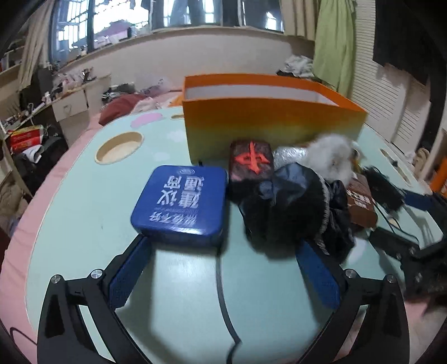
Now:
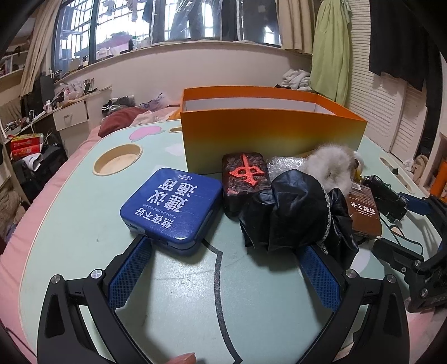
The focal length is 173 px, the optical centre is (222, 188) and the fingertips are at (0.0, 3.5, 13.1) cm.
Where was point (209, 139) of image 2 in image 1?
[210, 126]
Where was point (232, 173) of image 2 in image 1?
[238, 160]
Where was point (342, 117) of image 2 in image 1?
[342, 107]
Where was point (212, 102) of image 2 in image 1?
[214, 90]
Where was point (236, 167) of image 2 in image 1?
[242, 154]
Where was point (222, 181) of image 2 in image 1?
[228, 168]
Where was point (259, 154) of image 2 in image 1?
[266, 143]
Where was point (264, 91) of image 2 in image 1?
[266, 80]
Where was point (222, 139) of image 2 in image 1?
[224, 127]
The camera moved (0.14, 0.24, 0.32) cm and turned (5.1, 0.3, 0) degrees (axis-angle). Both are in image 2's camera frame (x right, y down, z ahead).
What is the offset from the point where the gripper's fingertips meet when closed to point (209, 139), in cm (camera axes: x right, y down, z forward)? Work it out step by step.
In image 1: (210, 126)
Lens distortion: small
Corrected for the turn = (210, 126) rotated by (-5.1, -0.3, 0) degrees = (209, 143)
Shift in y = 143 - 139 = 4 px, too small to triangulate
Depth ≈ 15.1 cm
Right of the camera ≈ -1.2 cm
Down from the camera ≈ -4.5 cm
Offset = (right, down, depth) - fingertips = (-1.2, -4.5, 15.1) - (0.0, 3.5, 13.1) = (-1.2, -8.0, 2.0) cm
Between the fingers? no
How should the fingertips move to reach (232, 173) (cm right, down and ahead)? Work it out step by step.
In image 1: (238, 160)
Lens distortion: small
Corrected for the turn = (238, 160) rotated by (-5.1, -0.3, 0) degrees = (237, 176)
Shift in x = 237 - 232 = 5 px, too small to triangulate
Depth ≈ 13.8 cm
Right of the camera = (x - centre x) * depth / focal length = (232 - 222) * 13.8 / 173 = 0.8 cm
Down from the camera = (y - centre y) * depth / focal length = (173 - 188) * 13.8 / 173 = -1.2 cm
Offset = (right, down, depth) - fingertips = (0.8, -1.2, 13.8) - (0.0, 3.5, 13.1) = (0.8, -4.7, 0.7) cm
Between the fingers? no
